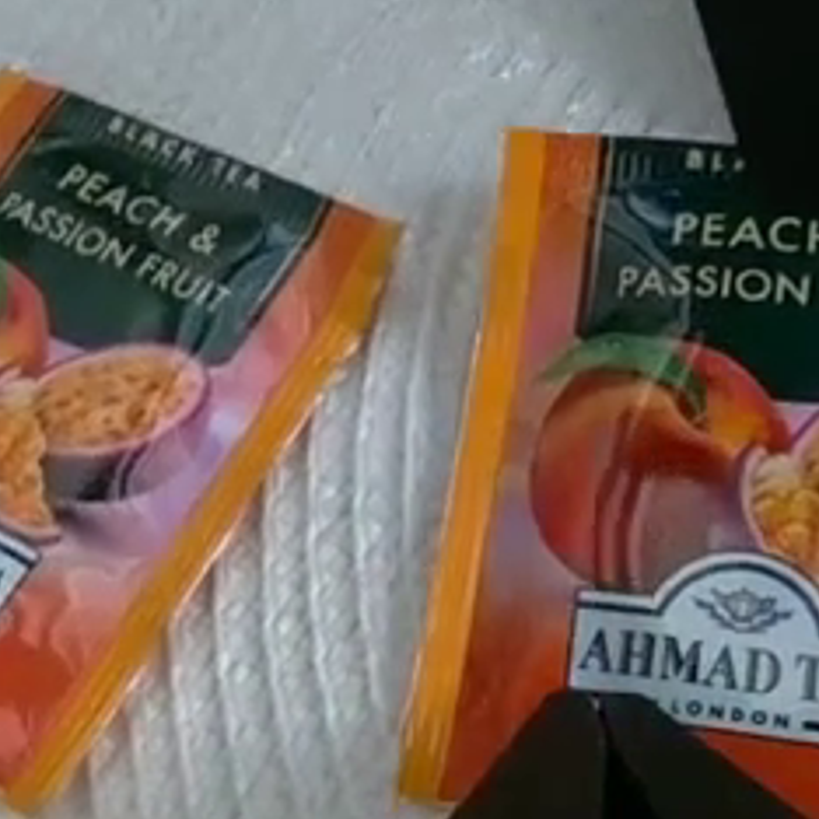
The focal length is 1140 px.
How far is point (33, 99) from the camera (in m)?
0.142
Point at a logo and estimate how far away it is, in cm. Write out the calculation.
Location: (729, 645)
Edge pixels: (732, 729), (759, 556)
Apparent span = √((759 − 732)² + (729 − 556)²) = 175 px
Actual span ≈ 1.6 cm
Distance = focal length × actual span ÷ apparent span = 1140 × 1.6 ÷ 175 = 10.4 cm
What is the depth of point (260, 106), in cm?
14.0
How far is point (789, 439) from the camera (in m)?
0.105
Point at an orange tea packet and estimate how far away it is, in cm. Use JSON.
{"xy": [775, 519], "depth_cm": 10.4}
